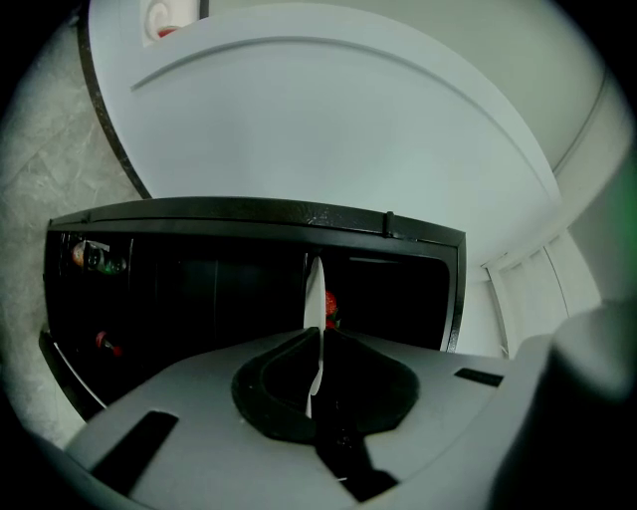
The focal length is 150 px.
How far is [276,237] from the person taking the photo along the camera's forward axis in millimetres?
106

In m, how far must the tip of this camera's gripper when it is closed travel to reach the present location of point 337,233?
0.068

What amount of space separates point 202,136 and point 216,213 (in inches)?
19.21

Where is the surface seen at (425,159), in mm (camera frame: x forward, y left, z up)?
(408, -361, 325)

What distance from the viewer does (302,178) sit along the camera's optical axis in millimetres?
399

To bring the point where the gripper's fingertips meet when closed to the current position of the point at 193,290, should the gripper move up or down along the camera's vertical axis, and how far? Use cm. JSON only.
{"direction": "down", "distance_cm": 3.4}

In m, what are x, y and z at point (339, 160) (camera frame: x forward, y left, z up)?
(0.389, -0.053, 0.266)

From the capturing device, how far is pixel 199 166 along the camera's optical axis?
13.12 inches

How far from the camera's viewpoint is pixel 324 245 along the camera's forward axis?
0.111m

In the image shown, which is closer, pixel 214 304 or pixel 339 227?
pixel 339 227

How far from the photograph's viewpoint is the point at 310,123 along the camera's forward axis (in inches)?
13.49

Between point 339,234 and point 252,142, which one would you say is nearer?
point 339,234

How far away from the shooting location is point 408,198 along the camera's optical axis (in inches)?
18.39

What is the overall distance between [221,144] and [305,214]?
46.0 cm

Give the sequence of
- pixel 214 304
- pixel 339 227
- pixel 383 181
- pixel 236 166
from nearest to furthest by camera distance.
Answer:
pixel 339 227, pixel 214 304, pixel 236 166, pixel 383 181

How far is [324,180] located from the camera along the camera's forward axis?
0.409m

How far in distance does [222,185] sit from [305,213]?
0.414m

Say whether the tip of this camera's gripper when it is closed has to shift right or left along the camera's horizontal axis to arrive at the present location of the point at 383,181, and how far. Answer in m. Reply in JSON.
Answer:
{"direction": "right", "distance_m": 0.191}

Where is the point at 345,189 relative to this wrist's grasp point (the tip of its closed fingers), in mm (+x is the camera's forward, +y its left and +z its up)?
(319, -66, 246)

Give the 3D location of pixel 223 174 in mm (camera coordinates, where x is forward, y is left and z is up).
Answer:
(359, 282, 227)

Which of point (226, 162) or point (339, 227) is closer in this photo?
point (339, 227)

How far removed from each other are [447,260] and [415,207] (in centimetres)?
45.3

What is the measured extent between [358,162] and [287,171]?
21.0 centimetres

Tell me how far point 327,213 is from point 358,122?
428 millimetres

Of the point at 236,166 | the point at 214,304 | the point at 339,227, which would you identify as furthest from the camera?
the point at 236,166

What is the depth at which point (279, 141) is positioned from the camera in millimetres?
351

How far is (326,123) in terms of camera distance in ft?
1.131
